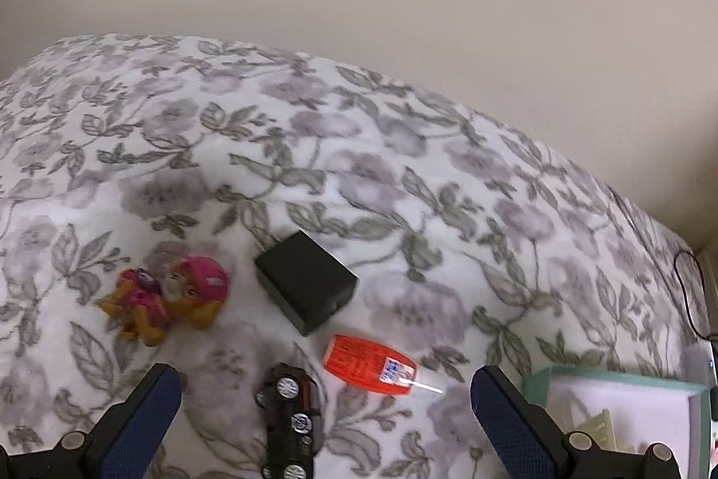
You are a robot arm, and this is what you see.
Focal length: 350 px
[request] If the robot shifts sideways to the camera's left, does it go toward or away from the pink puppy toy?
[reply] toward
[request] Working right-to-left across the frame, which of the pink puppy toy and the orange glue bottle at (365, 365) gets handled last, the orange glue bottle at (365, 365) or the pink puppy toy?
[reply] the pink puppy toy
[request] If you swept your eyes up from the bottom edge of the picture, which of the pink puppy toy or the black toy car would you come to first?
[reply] the black toy car
